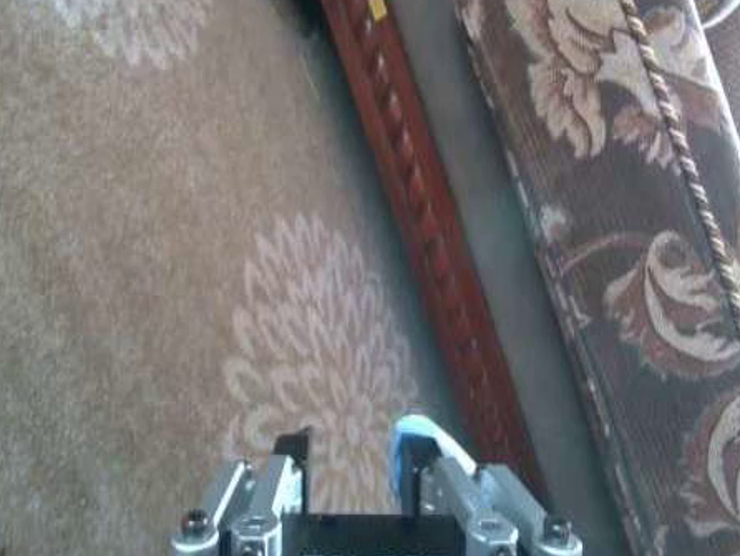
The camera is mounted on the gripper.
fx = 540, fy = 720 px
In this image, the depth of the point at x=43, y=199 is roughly 39.8 centimeters.
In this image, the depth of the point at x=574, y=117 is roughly 58.7 centimeters.
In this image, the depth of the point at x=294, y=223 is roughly 68.9 centimeters.
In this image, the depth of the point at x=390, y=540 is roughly 14.5 centimeters.
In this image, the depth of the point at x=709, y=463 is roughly 63.0 centimeters.
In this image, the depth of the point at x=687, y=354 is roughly 61.2 centimeters.
